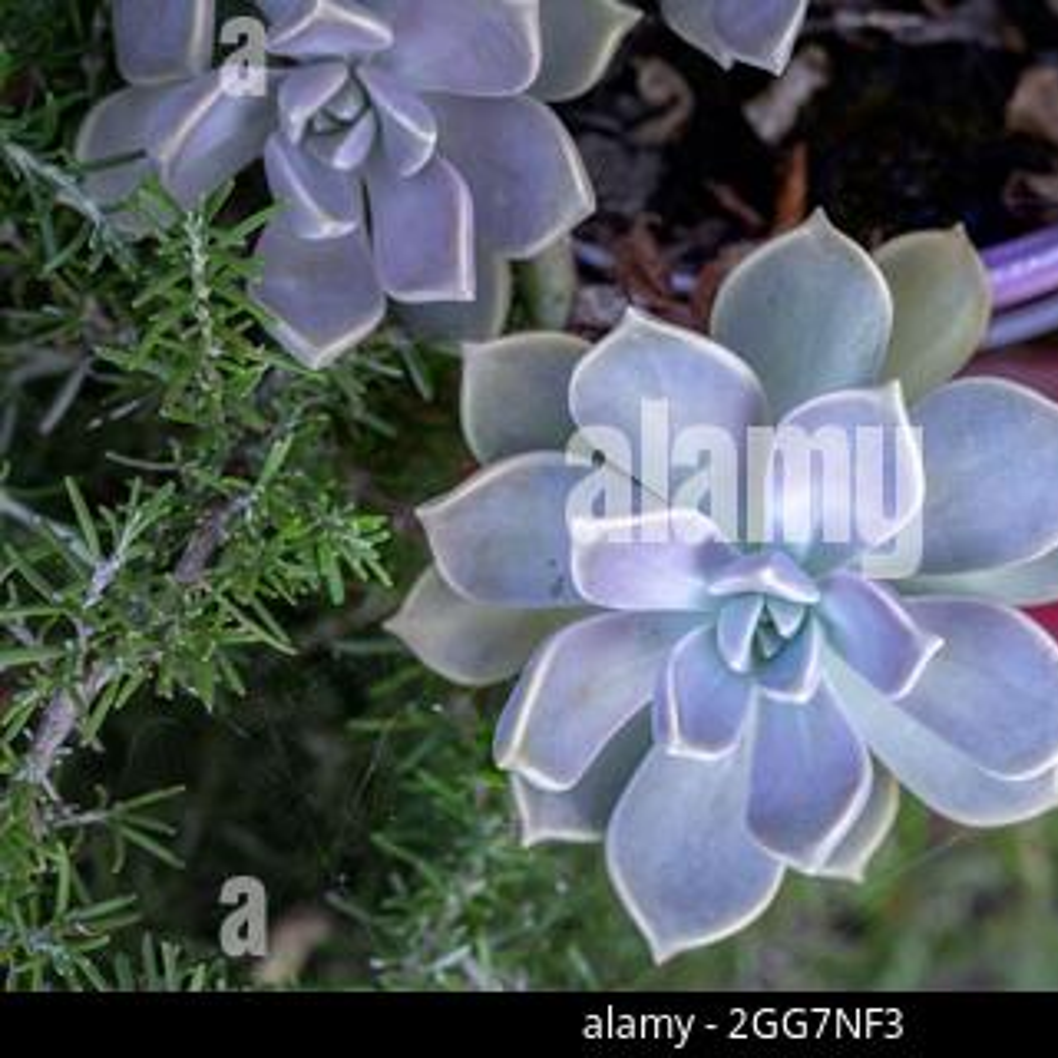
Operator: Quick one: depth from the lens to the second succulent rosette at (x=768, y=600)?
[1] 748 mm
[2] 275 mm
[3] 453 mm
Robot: [3]
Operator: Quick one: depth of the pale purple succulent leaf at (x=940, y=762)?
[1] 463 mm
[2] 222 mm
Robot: [1]
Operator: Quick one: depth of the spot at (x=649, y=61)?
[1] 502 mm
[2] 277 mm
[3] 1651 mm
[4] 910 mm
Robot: [1]
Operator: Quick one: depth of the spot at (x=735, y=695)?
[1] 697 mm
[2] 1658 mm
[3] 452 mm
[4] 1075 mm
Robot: [3]
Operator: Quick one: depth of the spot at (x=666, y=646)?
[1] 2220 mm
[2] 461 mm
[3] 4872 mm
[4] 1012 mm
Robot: [2]
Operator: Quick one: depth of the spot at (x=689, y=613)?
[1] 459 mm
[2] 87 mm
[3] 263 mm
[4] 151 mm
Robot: [1]
